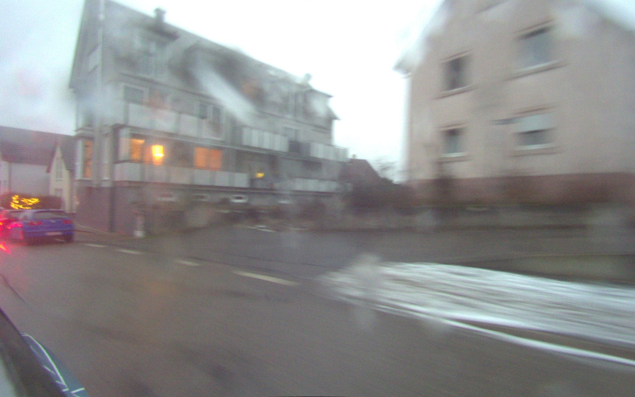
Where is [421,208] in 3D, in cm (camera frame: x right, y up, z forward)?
(358, -35, 1088)

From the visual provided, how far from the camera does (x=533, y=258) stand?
19.2 feet

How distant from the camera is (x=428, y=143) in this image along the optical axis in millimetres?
13870

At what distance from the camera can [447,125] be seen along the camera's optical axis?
43.3 feet

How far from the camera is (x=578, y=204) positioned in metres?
9.06

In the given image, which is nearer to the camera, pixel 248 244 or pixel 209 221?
pixel 248 244

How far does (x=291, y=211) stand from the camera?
19.8m

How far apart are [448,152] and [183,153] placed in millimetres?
15204

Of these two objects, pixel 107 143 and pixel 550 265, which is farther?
pixel 107 143

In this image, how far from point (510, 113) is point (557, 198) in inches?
127

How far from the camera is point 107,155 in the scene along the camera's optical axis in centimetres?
1839

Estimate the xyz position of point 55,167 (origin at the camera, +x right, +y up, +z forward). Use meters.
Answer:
(-26.39, 2.99, 33.90)

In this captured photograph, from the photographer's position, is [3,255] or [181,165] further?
[181,165]

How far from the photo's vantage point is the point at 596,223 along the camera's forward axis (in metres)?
8.83

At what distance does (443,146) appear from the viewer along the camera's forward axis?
1335cm

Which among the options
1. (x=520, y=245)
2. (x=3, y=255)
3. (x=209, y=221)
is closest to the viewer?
(x=520, y=245)

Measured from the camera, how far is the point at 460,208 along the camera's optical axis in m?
10.3

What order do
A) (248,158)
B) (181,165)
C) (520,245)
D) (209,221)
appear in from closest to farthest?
(520,245), (209,221), (181,165), (248,158)

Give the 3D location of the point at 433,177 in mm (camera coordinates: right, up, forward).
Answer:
(4994, 784, 13680)

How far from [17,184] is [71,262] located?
34991mm

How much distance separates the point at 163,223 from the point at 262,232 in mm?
4971

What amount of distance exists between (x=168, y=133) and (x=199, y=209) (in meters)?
5.51

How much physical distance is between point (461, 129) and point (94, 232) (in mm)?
19109
